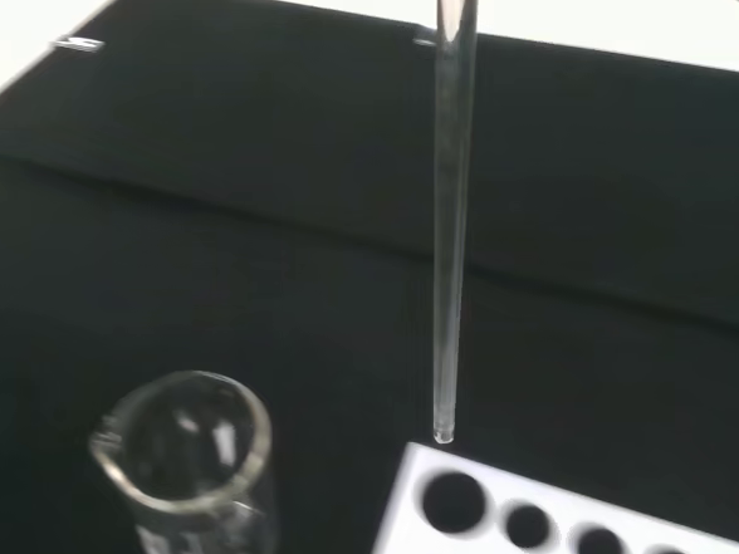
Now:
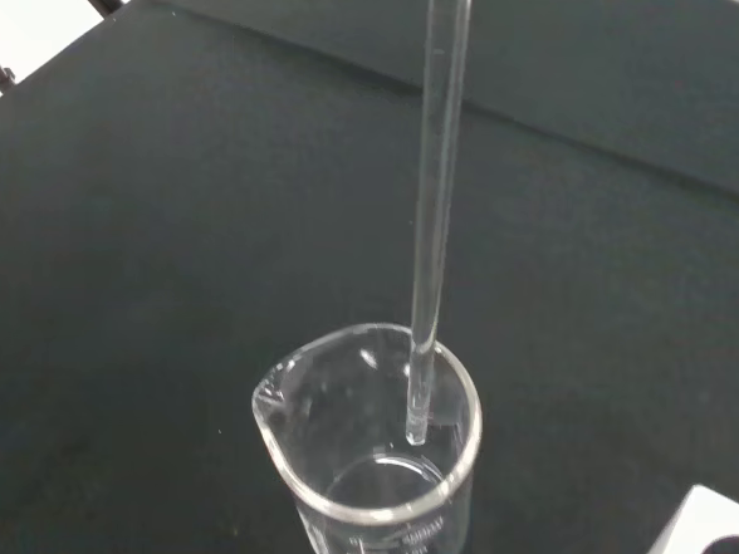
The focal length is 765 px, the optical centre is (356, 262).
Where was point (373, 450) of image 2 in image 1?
[198, 485]
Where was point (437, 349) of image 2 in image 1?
[234, 385]
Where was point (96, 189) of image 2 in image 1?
out of view
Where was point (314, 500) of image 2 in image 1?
[153, 503]
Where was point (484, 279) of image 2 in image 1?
[274, 344]
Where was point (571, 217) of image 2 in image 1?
[335, 289]
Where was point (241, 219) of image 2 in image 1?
[64, 325]
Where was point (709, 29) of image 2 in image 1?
[421, 140]
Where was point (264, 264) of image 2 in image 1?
[89, 359]
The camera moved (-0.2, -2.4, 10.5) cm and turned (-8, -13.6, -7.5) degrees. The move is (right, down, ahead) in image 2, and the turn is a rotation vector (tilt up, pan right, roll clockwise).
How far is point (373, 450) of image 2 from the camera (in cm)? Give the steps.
Match in image 1: (198, 485)
Lens distortion: small
Corrected for the turn = (198, 485) rotated by (8, 13.6, 7.5) degrees = (364, 359)
Parallax in y = 359 - 450 = -91 px
Pixels from centre = 359 - 262 = 97 px
Depth = (focal length * move down - pixels from centre * move ahead) / parallax = (765 * (-2.4) - 97 * 10.5) / (-91) = (-1836 - 1018.5) / (-91) = -2854.5 / (-91) = 31.4 cm
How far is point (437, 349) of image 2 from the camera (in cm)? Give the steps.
Match in image 1: (234, 385)
Lens distortion: small
Corrected for the turn = (234, 385) rotated by (8, 13.6, 7.5) degrees = (409, 271)
Parallax in y = 271 - 349 = -78 px
Pixels from centre = 271 - 262 = 9 px
Depth = (focal length * move down - pixels from centre * move ahead) / parallax = (765 * (-2.4) - 9 * 10.5) / (-78) = (-1836 - 94.5) / (-78) = -1930.5 / (-78) = 24.8 cm
